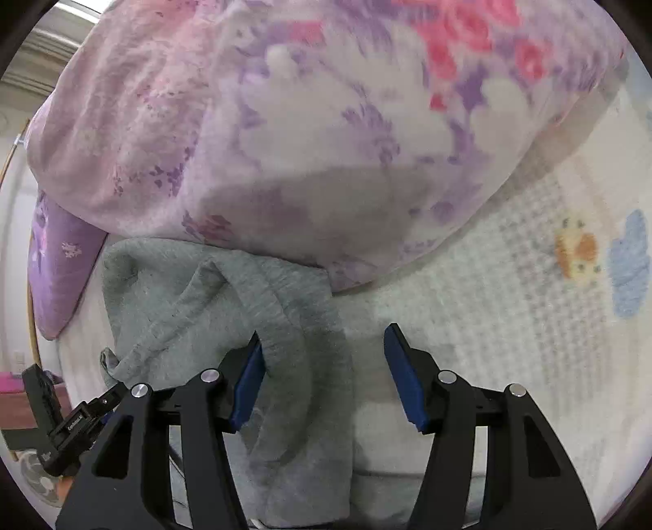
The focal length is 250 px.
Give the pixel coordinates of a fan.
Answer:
(41, 477)

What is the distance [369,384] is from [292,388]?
0.052 m

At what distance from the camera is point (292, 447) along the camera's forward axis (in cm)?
13.1

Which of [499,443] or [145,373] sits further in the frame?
[145,373]

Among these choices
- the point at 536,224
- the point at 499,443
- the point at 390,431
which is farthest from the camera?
the point at 390,431

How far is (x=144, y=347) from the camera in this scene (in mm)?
166

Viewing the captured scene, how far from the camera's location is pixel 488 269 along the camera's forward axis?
132mm

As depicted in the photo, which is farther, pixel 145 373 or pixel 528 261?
pixel 145 373

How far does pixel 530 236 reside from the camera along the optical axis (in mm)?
121

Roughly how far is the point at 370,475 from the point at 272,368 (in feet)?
0.383

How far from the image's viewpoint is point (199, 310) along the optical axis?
0.162 metres

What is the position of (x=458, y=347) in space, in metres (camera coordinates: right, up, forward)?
(0.083, -0.051, 0.136)

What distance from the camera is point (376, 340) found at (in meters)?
0.152

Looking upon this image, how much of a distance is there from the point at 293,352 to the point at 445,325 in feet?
0.301

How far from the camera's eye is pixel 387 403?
0.144 metres

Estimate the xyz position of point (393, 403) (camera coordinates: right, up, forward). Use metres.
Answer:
(0.044, -0.089, 0.143)

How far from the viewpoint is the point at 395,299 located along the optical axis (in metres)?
0.153

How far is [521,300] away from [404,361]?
9.6cm
